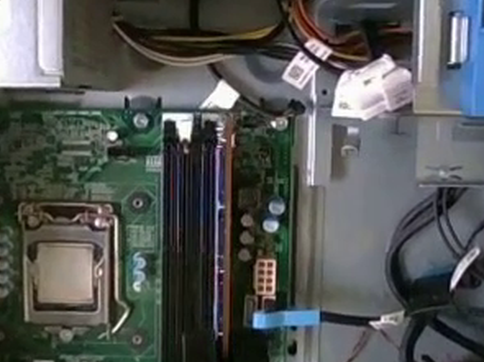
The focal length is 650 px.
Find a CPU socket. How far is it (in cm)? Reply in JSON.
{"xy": [69, 238], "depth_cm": 34.3}
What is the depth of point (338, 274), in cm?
36.2
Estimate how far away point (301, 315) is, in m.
0.332
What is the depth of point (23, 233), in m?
0.346
